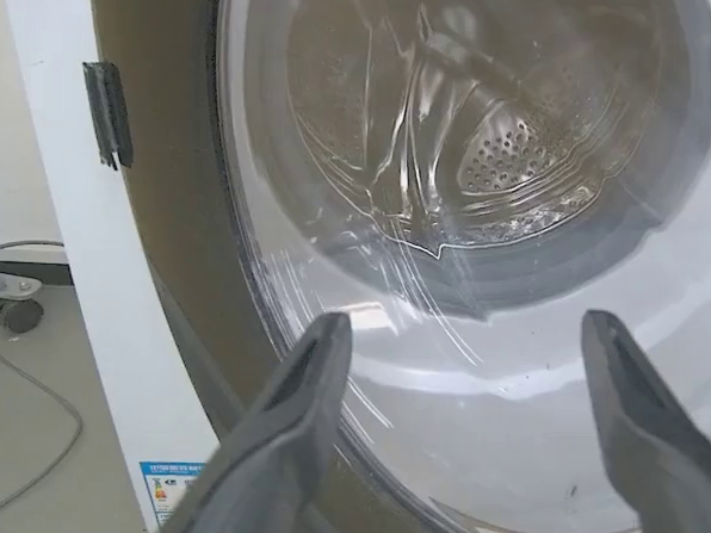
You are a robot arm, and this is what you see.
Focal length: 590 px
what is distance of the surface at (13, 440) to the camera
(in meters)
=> 0.820 meters from the camera.
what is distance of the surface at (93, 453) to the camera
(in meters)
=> 0.791 meters from the camera.
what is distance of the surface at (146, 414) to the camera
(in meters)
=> 0.555 meters from the camera.
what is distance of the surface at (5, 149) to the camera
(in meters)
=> 1.022 meters from the camera.
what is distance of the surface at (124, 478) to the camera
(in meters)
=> 0.752 meters from the camera.
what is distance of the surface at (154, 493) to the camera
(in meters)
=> 0.608 meters from the camera.
